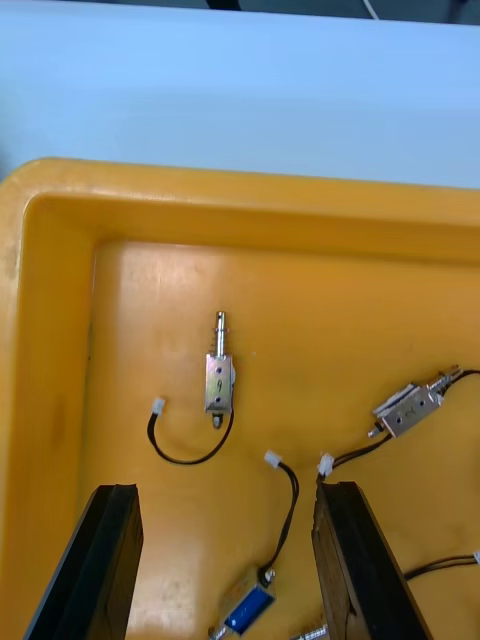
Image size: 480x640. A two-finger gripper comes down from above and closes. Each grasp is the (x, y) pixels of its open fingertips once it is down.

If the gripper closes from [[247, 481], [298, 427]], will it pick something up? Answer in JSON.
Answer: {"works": true}

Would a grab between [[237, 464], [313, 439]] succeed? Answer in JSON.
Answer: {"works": true}

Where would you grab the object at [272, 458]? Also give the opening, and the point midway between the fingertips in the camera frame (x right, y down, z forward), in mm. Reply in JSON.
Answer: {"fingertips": [[248, 488], [321, 454]], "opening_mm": 44, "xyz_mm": [30, 88, 214]}

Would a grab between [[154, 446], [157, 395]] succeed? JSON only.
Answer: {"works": false, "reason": "slips"}

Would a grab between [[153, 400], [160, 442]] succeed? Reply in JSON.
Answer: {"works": false, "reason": "slips"}

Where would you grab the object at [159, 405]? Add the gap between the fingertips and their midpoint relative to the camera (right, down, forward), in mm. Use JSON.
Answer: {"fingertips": [[131, 415], [180, 426]], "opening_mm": 28, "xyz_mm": [-41, 61, 217]}

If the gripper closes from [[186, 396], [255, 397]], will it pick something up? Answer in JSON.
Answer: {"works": true}

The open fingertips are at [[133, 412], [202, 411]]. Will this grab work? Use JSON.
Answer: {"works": false, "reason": "finger_hits_object"}

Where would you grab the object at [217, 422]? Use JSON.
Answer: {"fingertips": [[188, 368], [253, 369]]}

